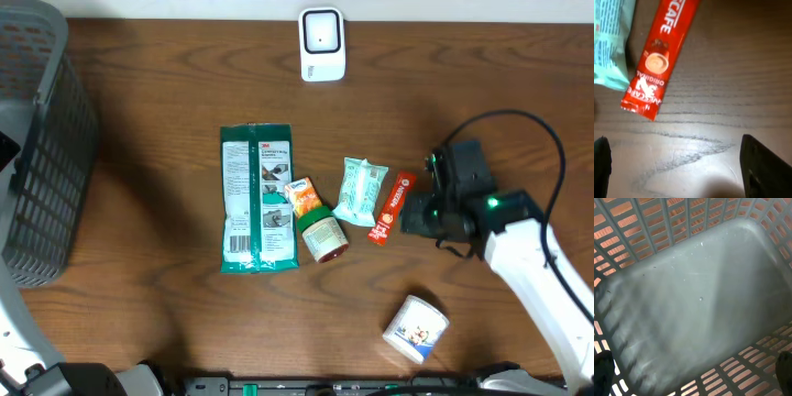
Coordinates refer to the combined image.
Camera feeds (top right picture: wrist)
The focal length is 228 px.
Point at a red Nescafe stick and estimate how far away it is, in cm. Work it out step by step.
Position in the image: (670, 31)
Edges: (654, 21), (685, 34)
Apparent span = sqrt((685 - 654)^2 + (34 - 21)^2) = 34 px
True span ≈ 2.7 cm
Distance = focal length * true span / apparent span = 228 * 2.7 / 34 = 18.1 cm
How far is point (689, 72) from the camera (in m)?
0.19
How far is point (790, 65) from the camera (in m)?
0.18
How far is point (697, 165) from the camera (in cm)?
20.8
